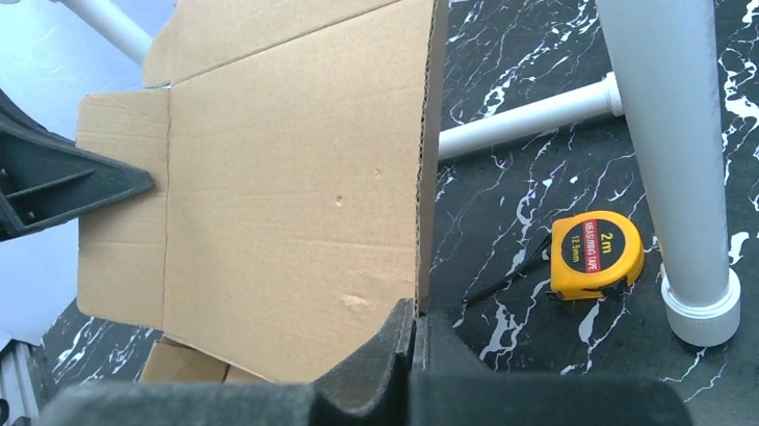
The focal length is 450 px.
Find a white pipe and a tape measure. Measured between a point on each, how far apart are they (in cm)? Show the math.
White pipe: at (659, 33), depth ≈ 10.6 cm
Tape measure: at (598, 260), depth ≈ 28.0 cm
Offset across the image ≈ 7.2 cm
Depth offset = 28.0 - 10.6 = 17.4 cm
Total distance = sqrt(offset across the image^2 + depth offset^2) = sqrt(7.2^2 + 17.4^2) = 18.8 cm
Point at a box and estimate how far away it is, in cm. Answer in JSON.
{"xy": [261, 259], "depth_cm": 24.3}
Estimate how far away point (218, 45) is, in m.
0.272
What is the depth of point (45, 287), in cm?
71.5
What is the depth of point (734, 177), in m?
0.288
